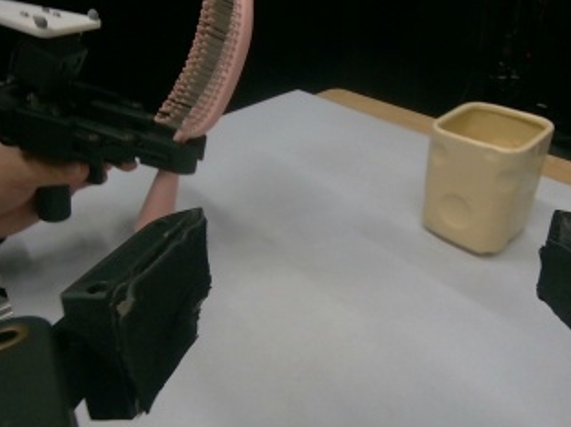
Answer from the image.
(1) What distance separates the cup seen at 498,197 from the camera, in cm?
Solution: Roughly 31.4 centimeters.
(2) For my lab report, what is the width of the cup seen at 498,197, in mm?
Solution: Close to 96 millimeters.
